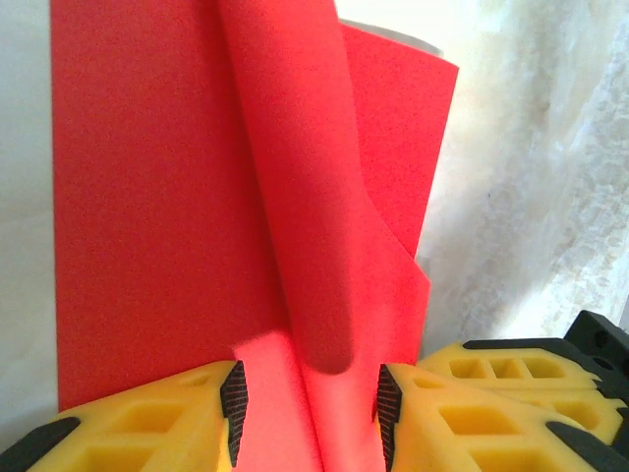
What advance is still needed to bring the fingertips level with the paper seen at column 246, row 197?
Approx. 7 millimetres.

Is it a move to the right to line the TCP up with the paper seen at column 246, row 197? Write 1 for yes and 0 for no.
0

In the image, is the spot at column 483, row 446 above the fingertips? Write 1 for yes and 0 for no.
0.

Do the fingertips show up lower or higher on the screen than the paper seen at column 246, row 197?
Lower.

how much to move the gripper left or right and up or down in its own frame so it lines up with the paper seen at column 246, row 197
Left: 14 millimetres, up: 44 millimetres.

